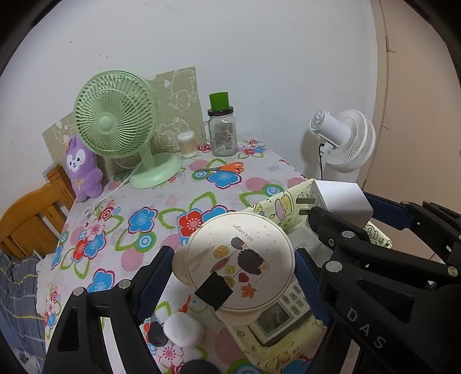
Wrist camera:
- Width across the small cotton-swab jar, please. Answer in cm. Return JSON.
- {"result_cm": 5.5}
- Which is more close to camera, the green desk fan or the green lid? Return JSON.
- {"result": "green desk fan"}
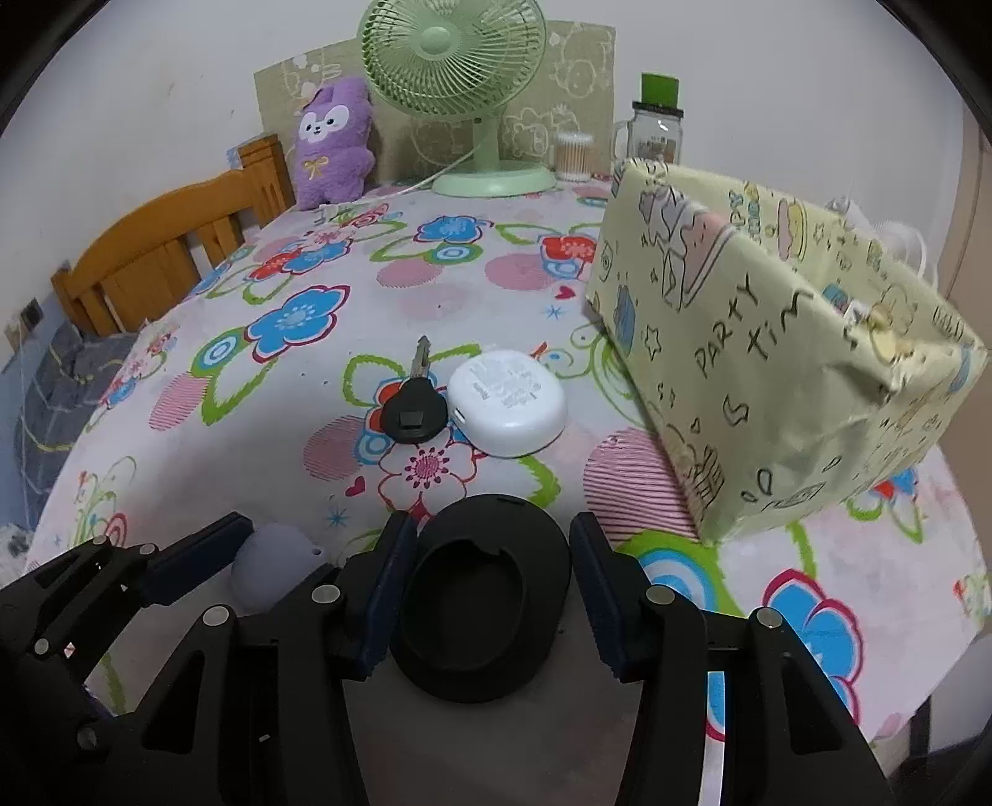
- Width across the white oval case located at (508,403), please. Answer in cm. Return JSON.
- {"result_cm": 4.5}
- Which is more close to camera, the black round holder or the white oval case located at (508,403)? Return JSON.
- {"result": "black round holder"}
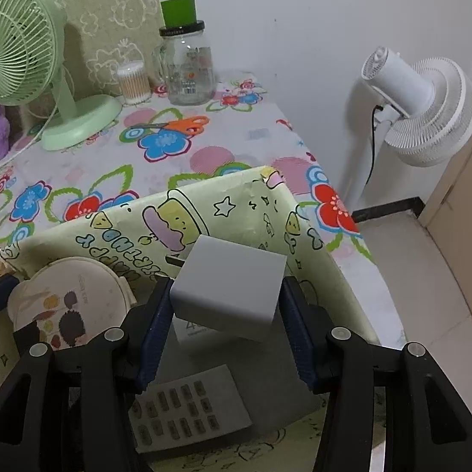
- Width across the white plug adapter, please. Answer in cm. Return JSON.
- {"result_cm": 4.5}
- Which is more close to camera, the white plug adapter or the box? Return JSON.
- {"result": "white plug adapter"}
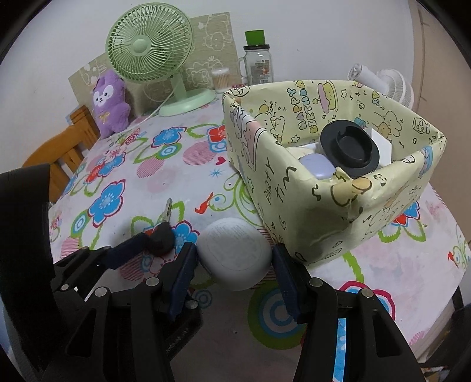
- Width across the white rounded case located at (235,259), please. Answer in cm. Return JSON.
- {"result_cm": 4.4}
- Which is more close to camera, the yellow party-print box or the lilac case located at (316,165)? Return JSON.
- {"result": "yellow party-print box"}
